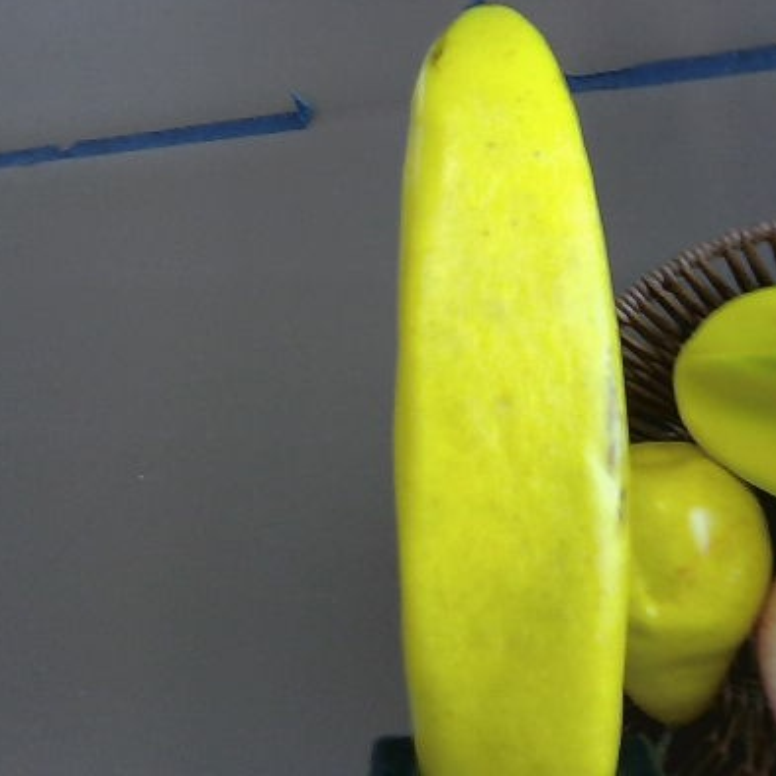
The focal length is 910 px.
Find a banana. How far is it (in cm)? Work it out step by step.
Pixel: (511, 413)
Opposite edges: (397, 390), (621, 390)
Size in pixels = 621 - 397 = 224 px
Real size ≈ 2.8 cm
Distance from the camera = focal length × real size / size in pixels = 910 × 2.8 / 224 = 11.4 cm
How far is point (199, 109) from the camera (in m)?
0.502
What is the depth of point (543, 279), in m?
0.114
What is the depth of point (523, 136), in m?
0.124
